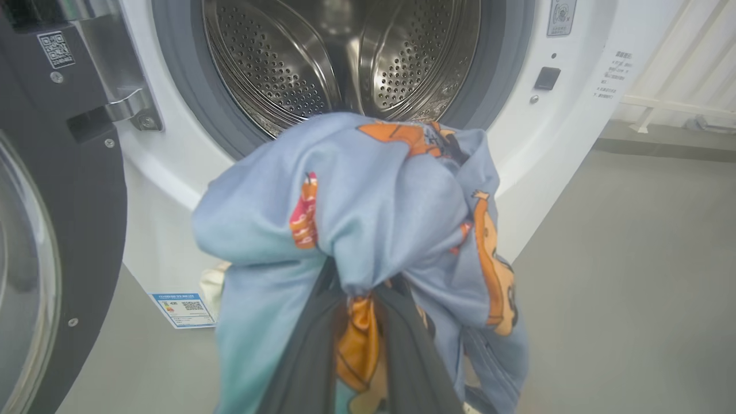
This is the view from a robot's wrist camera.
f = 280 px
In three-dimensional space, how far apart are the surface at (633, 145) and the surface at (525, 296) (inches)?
42.2 inches
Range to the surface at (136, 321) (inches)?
18.8 inches
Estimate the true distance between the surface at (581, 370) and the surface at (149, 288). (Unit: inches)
28.3 inches
